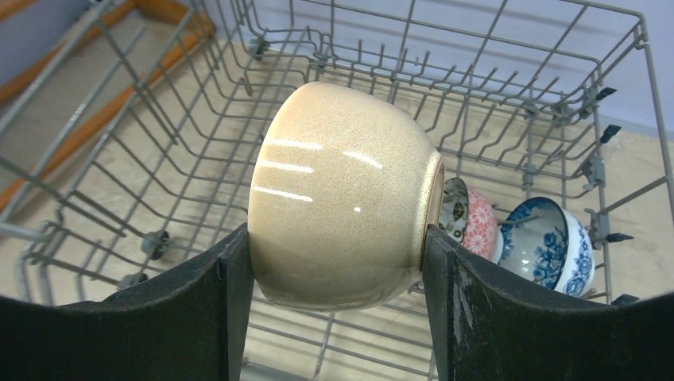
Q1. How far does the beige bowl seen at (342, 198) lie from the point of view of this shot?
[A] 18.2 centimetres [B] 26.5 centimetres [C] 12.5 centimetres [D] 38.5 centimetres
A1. [C]

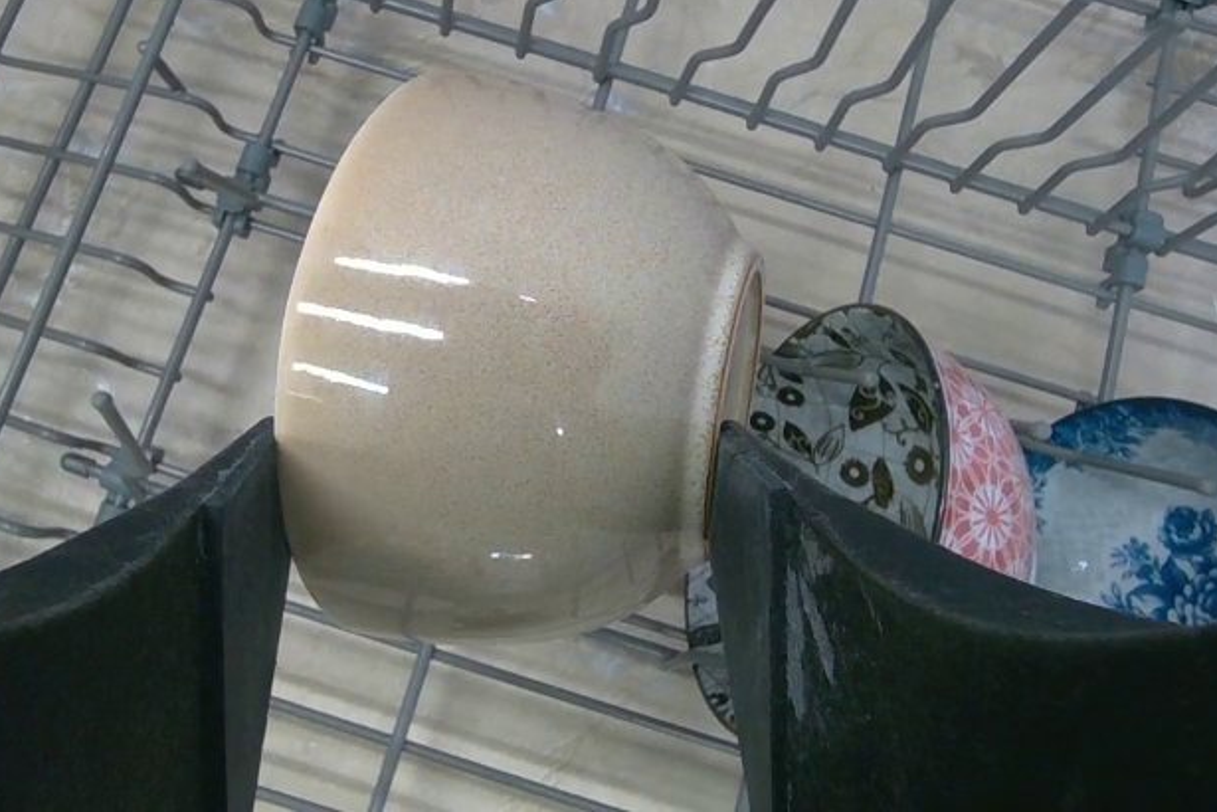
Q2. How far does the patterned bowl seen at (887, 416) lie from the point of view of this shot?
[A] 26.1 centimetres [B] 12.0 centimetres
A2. [A]

